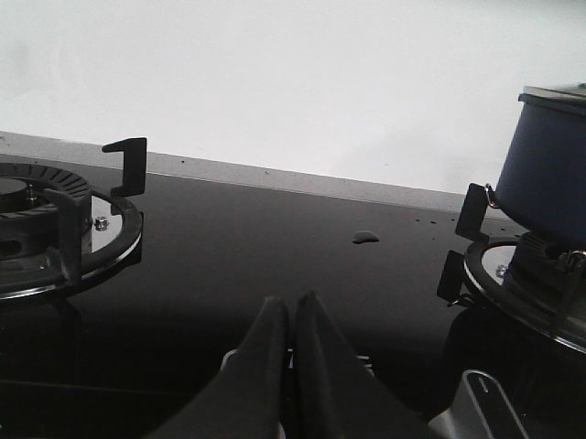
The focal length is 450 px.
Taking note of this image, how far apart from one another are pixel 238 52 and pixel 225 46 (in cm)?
1.6

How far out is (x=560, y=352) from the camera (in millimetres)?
285

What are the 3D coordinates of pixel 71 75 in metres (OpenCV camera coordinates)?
(-0.253, -0.144, 0.521)

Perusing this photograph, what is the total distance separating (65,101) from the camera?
0.531 m

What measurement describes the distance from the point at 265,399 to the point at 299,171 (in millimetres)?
516

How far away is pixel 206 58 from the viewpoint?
522 millimetres

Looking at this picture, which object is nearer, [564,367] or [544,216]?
[564,367]

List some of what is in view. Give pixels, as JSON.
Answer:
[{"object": "hob", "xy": [365, 236]}]

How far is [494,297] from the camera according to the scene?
12.86 inches

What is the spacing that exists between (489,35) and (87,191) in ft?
1.562

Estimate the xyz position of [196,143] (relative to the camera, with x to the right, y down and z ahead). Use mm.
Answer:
(-120, -72, 558)

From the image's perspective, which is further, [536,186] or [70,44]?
[70,44]

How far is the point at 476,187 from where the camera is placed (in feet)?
1.294

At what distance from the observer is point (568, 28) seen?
21.43 inches

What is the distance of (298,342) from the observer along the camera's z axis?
0.338ft

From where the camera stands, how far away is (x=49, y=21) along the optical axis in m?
0.498

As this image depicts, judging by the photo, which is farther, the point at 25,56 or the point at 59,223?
the point at 25,56
